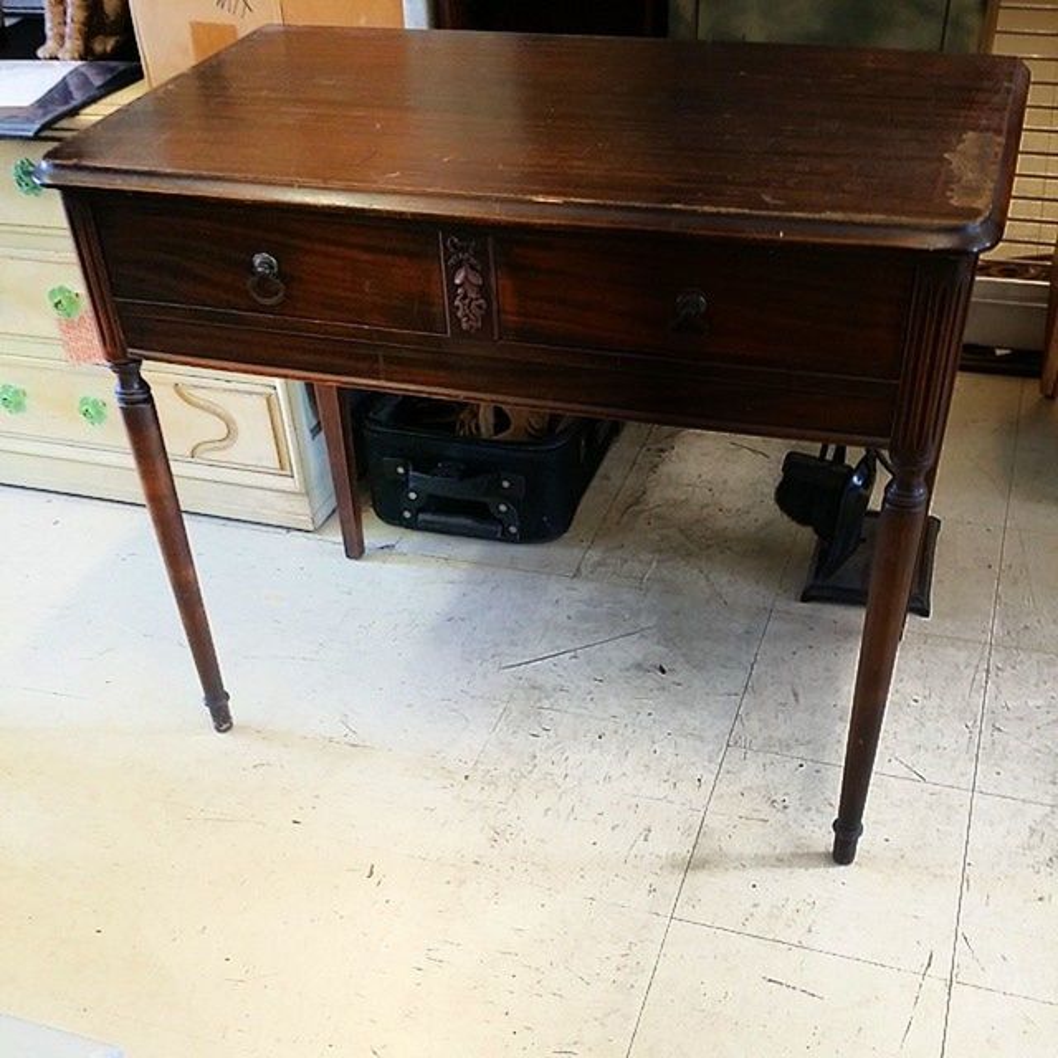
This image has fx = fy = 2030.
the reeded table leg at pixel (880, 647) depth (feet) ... 7.0
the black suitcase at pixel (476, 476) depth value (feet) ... 9.4
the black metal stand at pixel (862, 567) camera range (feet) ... 9.1
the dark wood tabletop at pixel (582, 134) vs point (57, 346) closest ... dark wood tabletop at pixel (582, 134)
